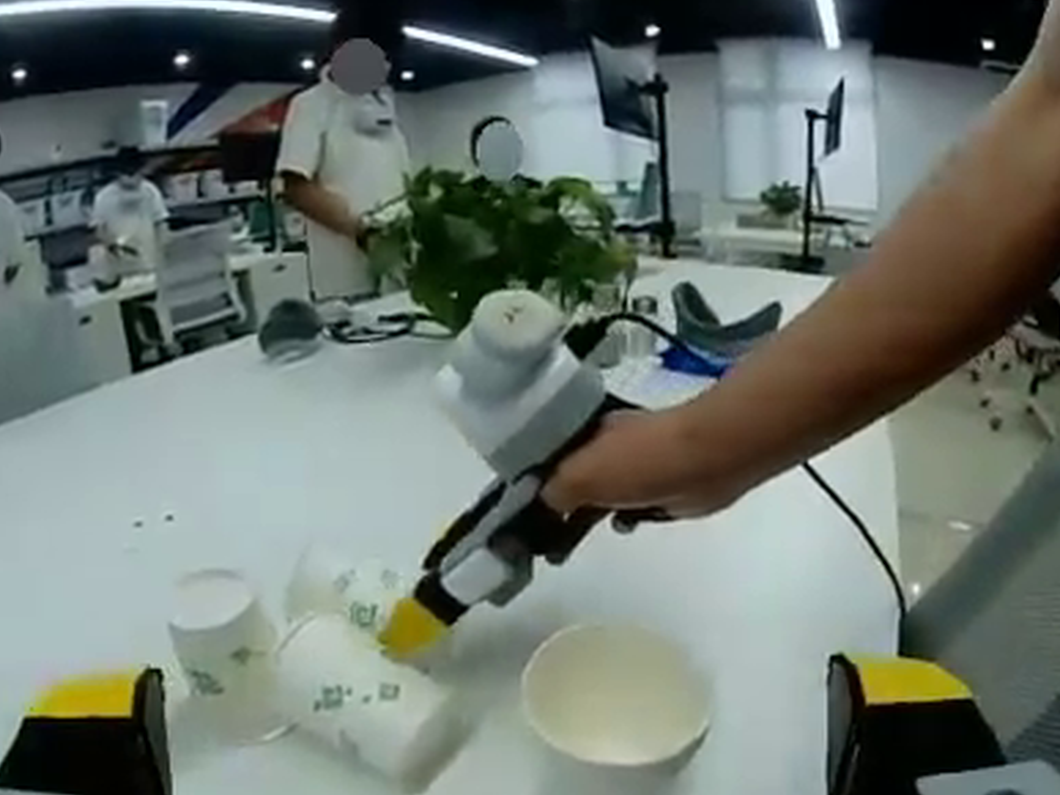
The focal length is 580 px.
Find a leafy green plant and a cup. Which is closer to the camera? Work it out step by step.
Leafy green plant: at (464, 237), depth ≈ 76.5 cm
Cup: at (617, 703), depth ≈ 19.0 cm
Depths: 19.0 < 76.5
Answer: cup
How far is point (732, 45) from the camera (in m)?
4.667
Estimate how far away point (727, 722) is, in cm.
26.9
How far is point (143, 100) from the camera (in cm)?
429.3
